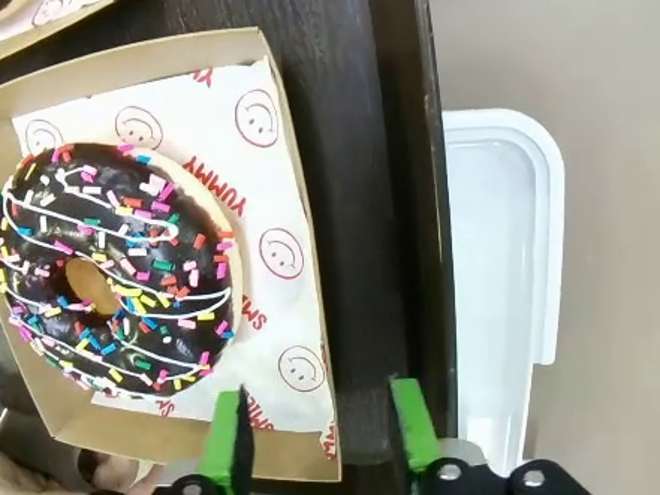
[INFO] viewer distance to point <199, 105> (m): 0.149
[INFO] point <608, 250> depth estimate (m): 0.354
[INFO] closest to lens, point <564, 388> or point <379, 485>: point <379, 485>
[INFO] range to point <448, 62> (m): 0.333
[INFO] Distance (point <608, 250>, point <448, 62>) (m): 0.174
